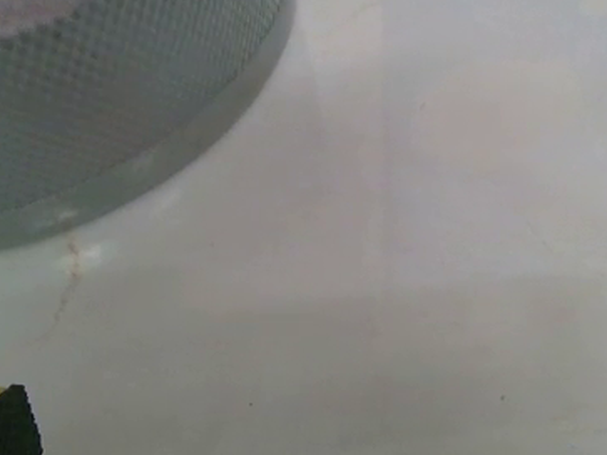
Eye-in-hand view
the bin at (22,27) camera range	13.4 cm
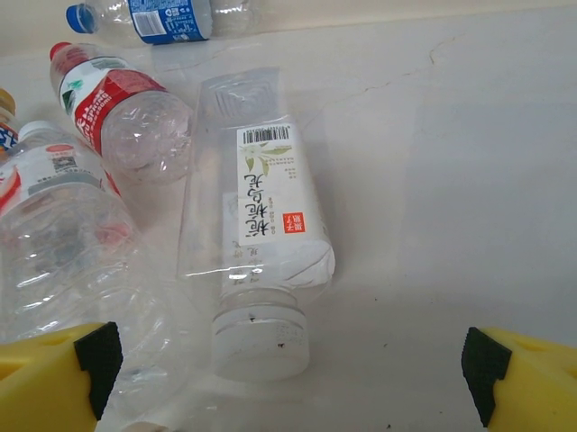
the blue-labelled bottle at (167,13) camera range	37.8 cm
